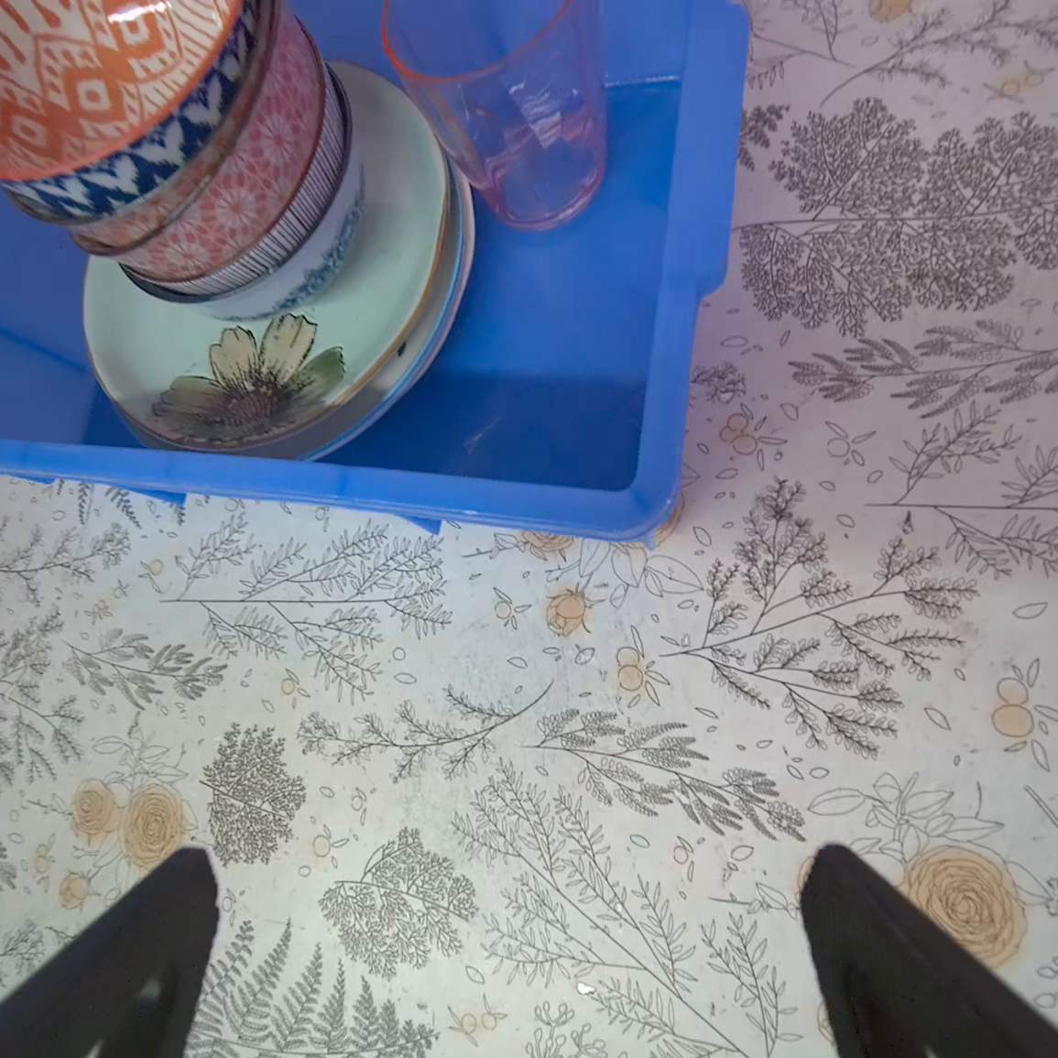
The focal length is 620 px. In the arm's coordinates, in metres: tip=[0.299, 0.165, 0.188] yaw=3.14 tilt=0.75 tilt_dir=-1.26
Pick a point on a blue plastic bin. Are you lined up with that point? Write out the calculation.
Blue plastic bin: at (535, 432)
Spot straight below the gripper: (618, 763)
Error right in the picture: about -0.031 m
Error up in the picture: about 0.140 m
Picture right, in the arm's axes = (cos(yaw), sin(yaw)) = (cos(3.14), sin(3.14)) = (-1.000, 0.002)
Picture up, in the arm's axes = (-sin(yaw), cos(yaw)) = (-0.002, -1.000)
Move = error right * picture right + error up * picture up = -0.031 * (-1.000, 0.002) + 0.140 * (-0.002, -1.000) = (0.031, -0.140) m
New position = tip + move = (0.299, 0.165) + (0.031, -0.140) = (0.330, 0.025) m
Length of the move = sqrt(0.031^2 + (-0.140)^2) = 0.143 m
Lined up (within 0.02 m)? 0.143 >= 0.02, so no
